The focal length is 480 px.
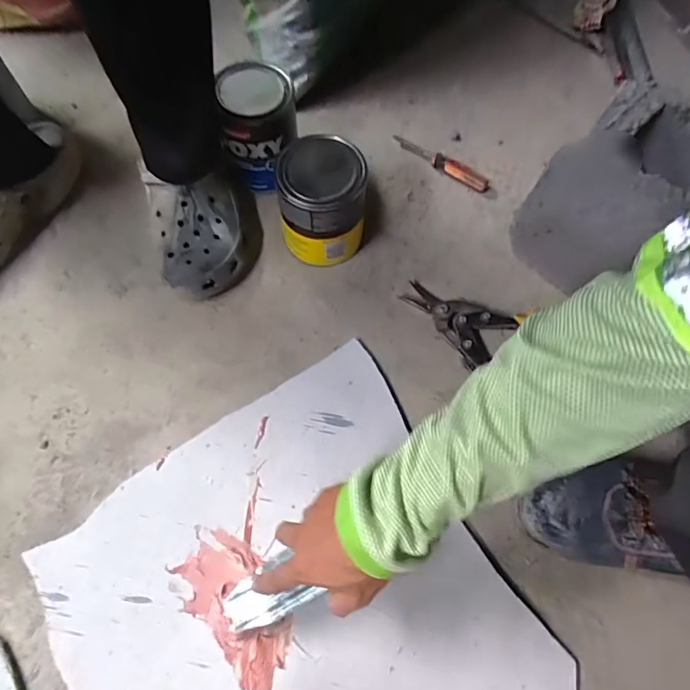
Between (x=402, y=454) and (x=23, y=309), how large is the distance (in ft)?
1.689

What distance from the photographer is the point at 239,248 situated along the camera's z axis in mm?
624

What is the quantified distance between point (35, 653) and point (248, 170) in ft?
1.909

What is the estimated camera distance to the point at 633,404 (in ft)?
0.998

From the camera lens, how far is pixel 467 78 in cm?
74.3

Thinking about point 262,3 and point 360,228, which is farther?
point 262,3

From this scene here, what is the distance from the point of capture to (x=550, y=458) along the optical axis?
33.2 cm

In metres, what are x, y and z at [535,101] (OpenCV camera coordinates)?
(0.293, -0.374, 0.740)

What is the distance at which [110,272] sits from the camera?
61.9cm

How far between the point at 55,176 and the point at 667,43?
94.5 cm

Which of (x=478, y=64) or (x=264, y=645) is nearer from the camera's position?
(x=264, y=645)

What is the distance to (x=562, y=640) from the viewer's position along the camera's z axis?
1.558 ft

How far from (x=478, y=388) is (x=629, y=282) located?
0.117m

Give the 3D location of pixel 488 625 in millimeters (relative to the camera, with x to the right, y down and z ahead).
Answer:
(144, 281, 481)

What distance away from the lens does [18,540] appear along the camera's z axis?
1.639ft

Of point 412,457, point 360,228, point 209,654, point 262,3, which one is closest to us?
point 412,457

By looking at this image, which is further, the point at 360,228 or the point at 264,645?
the point at 360,228

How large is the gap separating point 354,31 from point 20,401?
0.697 m

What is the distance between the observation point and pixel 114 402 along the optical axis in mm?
561

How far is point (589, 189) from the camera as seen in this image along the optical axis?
0.489m

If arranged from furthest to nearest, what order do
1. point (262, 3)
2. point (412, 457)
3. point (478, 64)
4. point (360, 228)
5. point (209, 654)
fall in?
1. point (478, 64)
2. point (262, 3)
3. point (360, 228)
4. point (209, 654)
5. point (412, 457)

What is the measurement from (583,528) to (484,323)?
0.245 meters

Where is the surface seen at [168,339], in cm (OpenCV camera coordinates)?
(-21.8, -0.6, 59.2)
